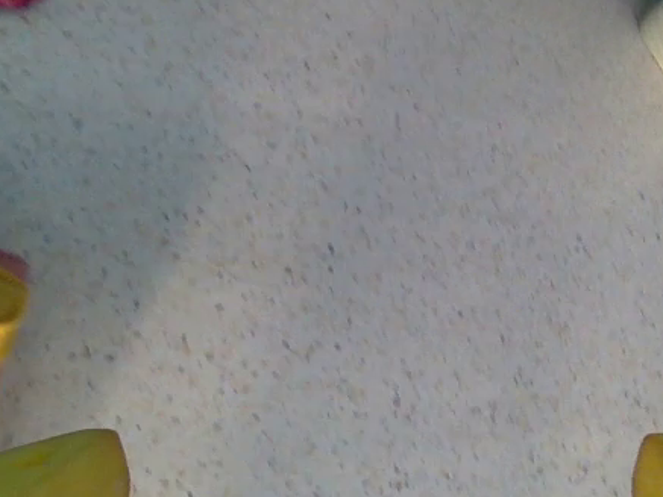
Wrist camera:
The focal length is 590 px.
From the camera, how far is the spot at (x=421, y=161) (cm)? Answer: Around 35.3 cm.
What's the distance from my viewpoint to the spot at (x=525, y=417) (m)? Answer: Around 0.306 m.
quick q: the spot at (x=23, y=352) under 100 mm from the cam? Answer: No.
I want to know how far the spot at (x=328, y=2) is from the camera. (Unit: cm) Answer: Around 38.1 cm.
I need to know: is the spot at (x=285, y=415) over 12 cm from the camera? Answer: Yes.
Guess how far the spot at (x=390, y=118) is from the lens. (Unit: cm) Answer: Around 35.8 cm.
